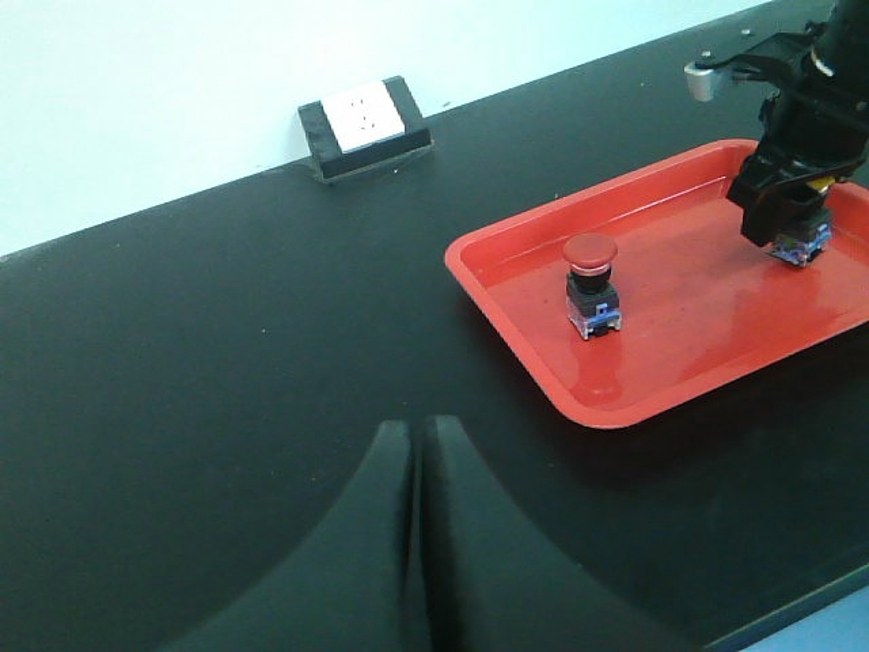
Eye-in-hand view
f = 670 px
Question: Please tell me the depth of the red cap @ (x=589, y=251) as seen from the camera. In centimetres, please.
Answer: The red cap @ (x=589, y=251) sits about 47.9 cm away.

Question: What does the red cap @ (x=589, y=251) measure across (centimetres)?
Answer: Close to 3.6 cm.

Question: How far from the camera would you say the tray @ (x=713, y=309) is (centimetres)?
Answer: Depth: 51.5 cm.

